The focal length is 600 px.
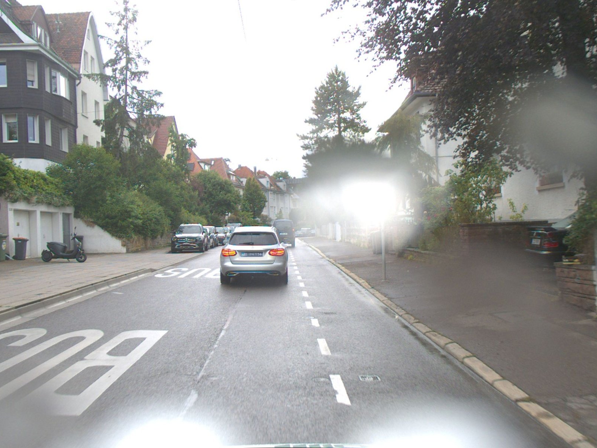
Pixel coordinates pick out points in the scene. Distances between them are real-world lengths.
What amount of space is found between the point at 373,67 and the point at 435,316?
150 inches

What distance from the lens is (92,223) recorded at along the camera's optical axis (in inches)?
1323

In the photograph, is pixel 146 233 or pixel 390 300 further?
pixel 146 233

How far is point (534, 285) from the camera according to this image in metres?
11.3

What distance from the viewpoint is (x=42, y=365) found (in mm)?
6402

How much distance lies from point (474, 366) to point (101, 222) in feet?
98.0

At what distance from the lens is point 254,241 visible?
14765 millimetres

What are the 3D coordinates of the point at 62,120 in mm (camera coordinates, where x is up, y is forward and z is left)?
(6337, 38380, 15105)

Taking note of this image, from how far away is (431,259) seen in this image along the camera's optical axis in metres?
18.0

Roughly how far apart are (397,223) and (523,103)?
45.1 feet

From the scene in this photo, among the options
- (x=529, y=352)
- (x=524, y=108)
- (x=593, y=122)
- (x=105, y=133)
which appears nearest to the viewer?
(x=529, y=352)

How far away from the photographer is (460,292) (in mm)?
11220

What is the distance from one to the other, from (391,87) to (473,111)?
2320 millimetres

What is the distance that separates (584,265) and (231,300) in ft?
21.0

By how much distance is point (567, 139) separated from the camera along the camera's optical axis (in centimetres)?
859

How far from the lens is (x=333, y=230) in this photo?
185 feet

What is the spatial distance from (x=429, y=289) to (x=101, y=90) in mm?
40796

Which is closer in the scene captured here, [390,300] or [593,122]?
[593,122]

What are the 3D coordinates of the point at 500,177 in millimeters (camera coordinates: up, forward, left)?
(1291, 17588, -5890)

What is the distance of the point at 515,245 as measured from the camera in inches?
542

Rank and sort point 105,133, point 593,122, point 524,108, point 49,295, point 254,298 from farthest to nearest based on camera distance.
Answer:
point 105,133 → point 254,298 → point 49,295 → point 524,108 → point 593,122

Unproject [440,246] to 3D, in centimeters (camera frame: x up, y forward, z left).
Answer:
(-63, 1805, -424)

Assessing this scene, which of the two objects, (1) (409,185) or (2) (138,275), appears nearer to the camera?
(2) (138,275)
